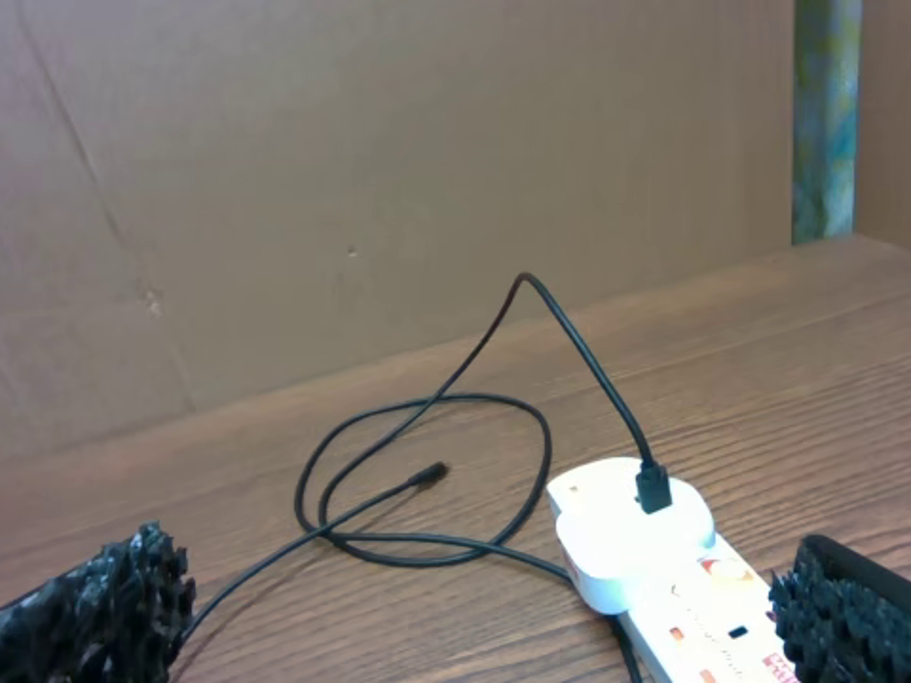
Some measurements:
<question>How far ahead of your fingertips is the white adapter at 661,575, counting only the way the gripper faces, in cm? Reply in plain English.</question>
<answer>The forward offset of the white adapter at 661,575 from the gripper's fingertips along the approach axis is 13.0 cm.</answer>
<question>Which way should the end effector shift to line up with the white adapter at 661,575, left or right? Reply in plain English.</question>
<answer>The lateral correction needed for the white adapter at 661,575 is to the right.</answer>
